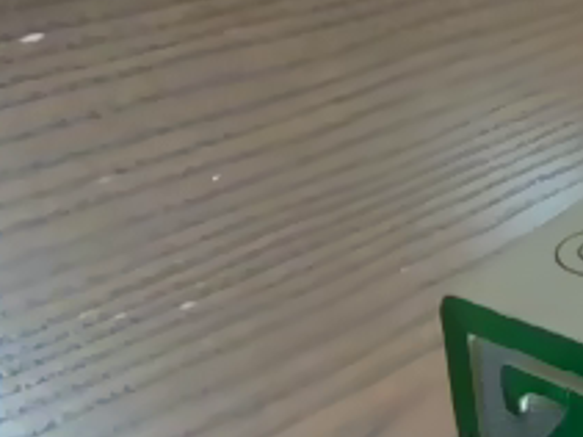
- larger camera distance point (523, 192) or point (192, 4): point (523, 192)
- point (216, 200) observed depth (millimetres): 176
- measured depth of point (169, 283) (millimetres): 175
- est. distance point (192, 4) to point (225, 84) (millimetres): 16
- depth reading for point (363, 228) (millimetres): 203
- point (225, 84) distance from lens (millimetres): 169
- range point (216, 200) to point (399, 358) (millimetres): 74
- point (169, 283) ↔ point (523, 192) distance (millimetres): 107
